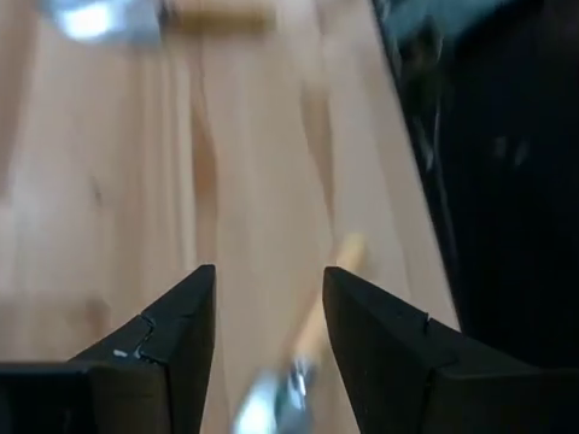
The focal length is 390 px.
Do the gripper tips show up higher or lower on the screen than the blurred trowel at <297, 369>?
Higher.
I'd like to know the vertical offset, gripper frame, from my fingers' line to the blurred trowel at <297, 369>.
Down: 9.2 cm.
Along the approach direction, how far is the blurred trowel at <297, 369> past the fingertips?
~7.3 cm.
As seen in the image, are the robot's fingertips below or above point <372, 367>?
Above.
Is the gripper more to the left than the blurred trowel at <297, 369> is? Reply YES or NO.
YES.
